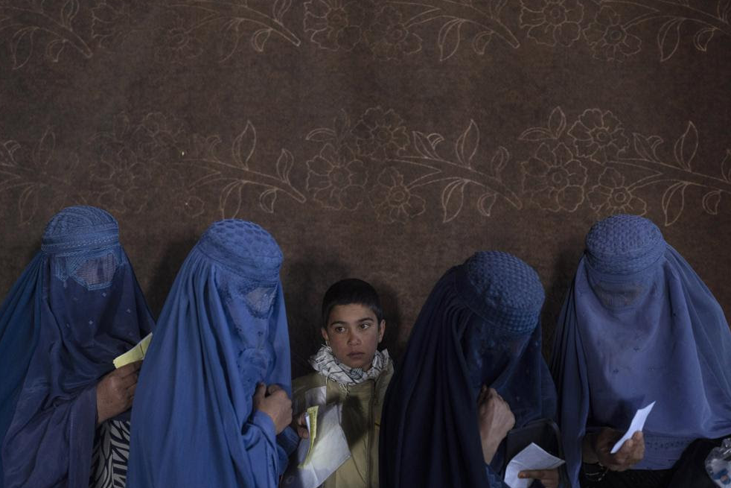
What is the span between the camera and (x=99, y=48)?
10.4ft

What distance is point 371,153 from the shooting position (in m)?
3.14

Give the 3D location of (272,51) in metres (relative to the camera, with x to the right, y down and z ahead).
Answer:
(-0.42, -0.87, 3.17)

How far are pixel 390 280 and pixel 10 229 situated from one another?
1719 millimetres

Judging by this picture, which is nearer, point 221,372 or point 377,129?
point 221,372

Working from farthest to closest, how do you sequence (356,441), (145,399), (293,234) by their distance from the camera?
(293,234)
(356,441)
(145,399)

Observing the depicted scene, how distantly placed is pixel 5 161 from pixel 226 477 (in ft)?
6.44

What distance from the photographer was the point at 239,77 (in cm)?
316

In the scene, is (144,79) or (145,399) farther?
(144,79)

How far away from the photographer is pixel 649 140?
10.3 feet

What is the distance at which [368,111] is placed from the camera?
124 inches

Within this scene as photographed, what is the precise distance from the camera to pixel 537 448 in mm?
2216

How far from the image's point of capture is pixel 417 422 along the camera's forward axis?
2204mm

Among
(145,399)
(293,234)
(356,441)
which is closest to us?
(145,399)

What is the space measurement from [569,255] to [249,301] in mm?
1588

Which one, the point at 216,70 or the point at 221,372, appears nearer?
the point at 221,372

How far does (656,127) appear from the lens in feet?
10.4

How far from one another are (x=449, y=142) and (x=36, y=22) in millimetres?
1961

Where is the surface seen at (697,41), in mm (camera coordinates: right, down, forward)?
(1519, -927, 3196)

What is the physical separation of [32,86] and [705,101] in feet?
10.0

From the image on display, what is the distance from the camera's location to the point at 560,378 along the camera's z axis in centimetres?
264

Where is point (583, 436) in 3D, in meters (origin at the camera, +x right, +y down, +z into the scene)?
(0.78, 0.69, 2.49)

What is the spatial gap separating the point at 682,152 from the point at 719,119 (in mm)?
230
